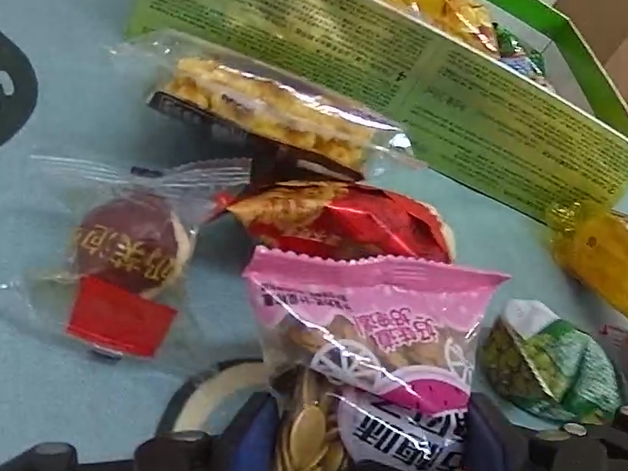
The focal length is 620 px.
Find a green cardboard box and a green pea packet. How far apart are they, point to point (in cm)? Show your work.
Green cardboard box: at (527, 145), depth ≈ 30.0 cm
Green pea packet: at (542, 363), depth ≈ 20.4 cm
Difference across the image ≈ 9.5 cm
Depth difference = 30.0 − 20.4 = 9.6 cm
Straight-line distance = √(difference across the image² + depth difference²) = √(9.5² + 9.6²) = 13.5 cm
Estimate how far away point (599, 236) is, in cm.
29.1
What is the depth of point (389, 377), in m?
0.134
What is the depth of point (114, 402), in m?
0.155
